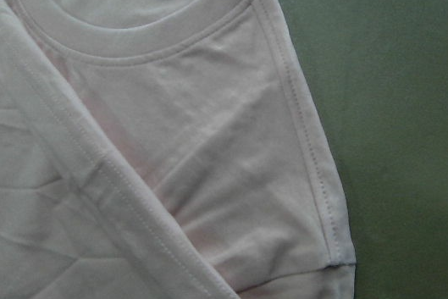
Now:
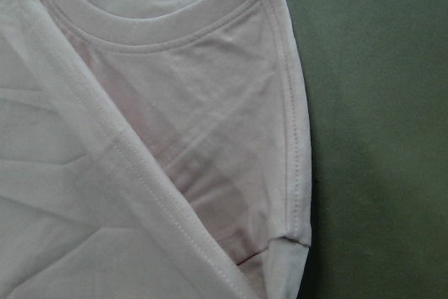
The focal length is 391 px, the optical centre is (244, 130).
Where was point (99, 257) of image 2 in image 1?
[79, 293]
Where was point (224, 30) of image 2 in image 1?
[213, 39]
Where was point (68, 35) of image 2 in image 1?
[44, 48]
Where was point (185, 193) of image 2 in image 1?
[176, 217]
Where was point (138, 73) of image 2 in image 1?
[120, 87]
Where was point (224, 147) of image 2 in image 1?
[216, 167]
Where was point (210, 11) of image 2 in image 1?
[198, 18]
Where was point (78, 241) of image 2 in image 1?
[55, 276]
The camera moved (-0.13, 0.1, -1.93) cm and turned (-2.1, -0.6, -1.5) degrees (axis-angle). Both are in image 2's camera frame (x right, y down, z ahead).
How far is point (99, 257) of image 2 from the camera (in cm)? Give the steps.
Same point in image 1: (79, 293)
Lens distortion: small
Without the rotation = (79, 293) rotated by (2.1, 0.6, 1.5) degrees = (82, 272)
Disparity in x = 82 - 99 = -17 px
Pixels from centre = 82 - 244 = -162 px
Depth = (focal length * move right - pixels from centre * move ahead) / disparity = (391 * (-0.13) - (-162) * (-1.93)) / (-17) = (-50.83 - 312.66) / (-17) = -363.49 / (-17) = 21.4 cm
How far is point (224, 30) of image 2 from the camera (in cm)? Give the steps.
Same point in image 1: (213, 39)
Lens distortion: small
Without the rotation = (213, 39) rotated by (2.1, 0.6, 1.5) degrees = (219, 23)
Disparity in y = 23 - 30 = -7 px, too small to triangulate
Depth by eye: about 21.4 cm
